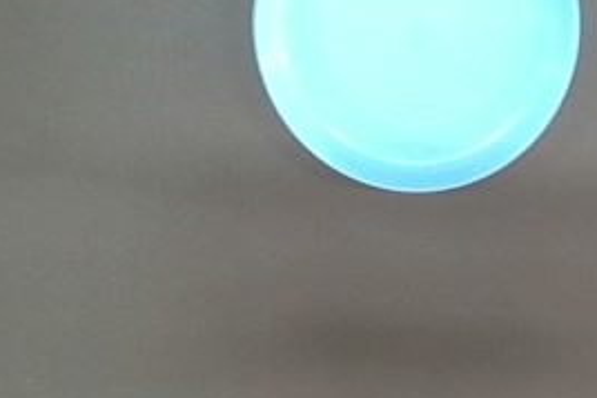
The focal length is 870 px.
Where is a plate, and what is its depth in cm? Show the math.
Position in the image: (417, 21)
Endpoints: (252, 24), (580, 24)
Size in pixels = 580 − 252 = 328 px
Real size ≈ 18.9 cm
Distance from the camera = focal length × real size / size in pixels = 870 × 18.9 / 328 = 50.1 cm
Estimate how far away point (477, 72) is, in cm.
51.6
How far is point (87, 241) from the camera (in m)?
0.549
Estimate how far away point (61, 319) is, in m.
0.566
